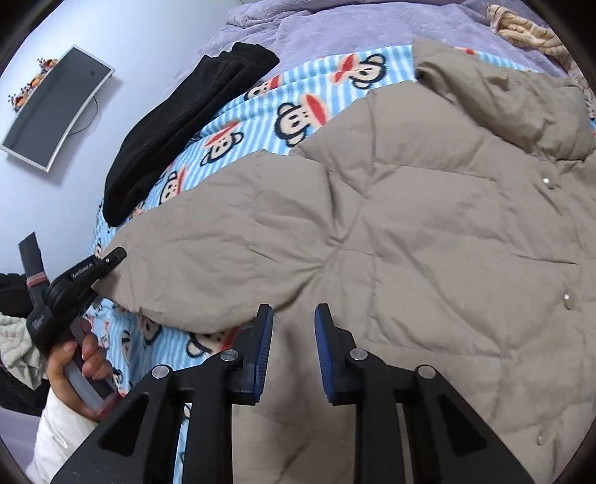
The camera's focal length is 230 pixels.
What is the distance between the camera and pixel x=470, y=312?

Roughly 3.6 in.

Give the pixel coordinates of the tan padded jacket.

x=391, y=231

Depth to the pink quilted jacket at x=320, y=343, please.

Not in this picture.

